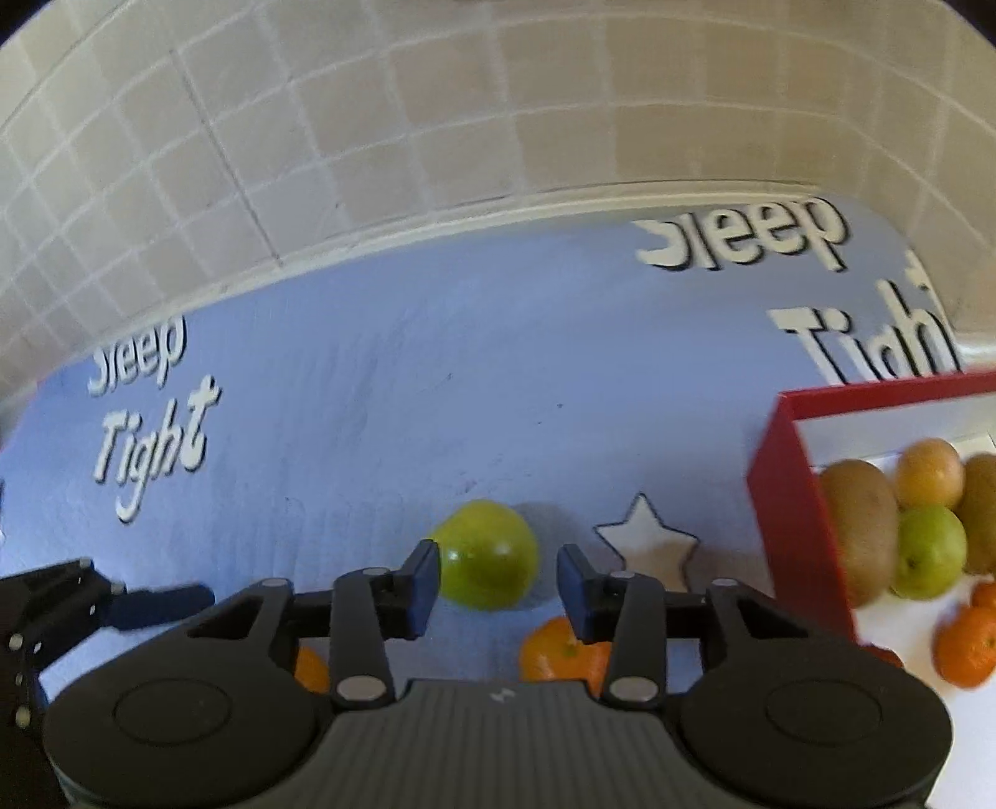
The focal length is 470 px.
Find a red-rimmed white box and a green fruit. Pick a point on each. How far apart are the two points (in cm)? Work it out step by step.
Red-rimmed white box: pixel (814, 428), depth ≈ 17.9 cm
Green fruit: pixel (489, 551), depth ≈ 18.4 cm
Difference across the image ≈ 15.7 cm
Depth difference = 18.4 − 17.9 = 0.5 cm
Total distance = √(difference across the image² + depth difference²) = √(15.7² + 0.5²) = 15.7 cm
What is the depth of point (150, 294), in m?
0.37
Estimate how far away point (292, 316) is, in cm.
34.6
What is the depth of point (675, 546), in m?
0.20
